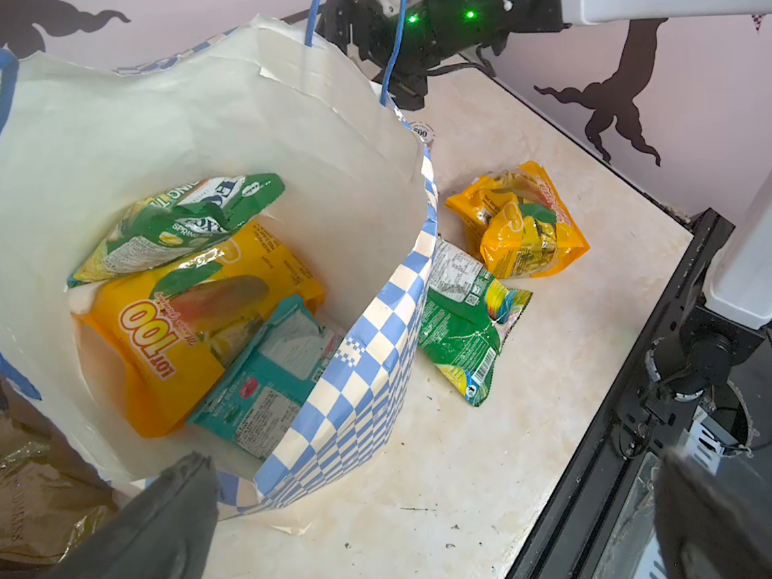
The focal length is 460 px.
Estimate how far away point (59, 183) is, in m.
0.33
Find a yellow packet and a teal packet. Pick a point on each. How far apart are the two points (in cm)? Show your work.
Yellow packet: at (525, 235), depth ≈ 53.0 cm
Teal packet: at (248, 411), depth ≈ 40.4 cm
Difference across the image ≈ 30.7 cm
Depth difference = 53.0 − 40.4 = 12.6 cm
Straight-line distance = √(difference across the image² + depth difference²) = √(30.7² + 12.6²) = 33.2 cm
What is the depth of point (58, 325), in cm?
35.8
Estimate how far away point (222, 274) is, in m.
0.43
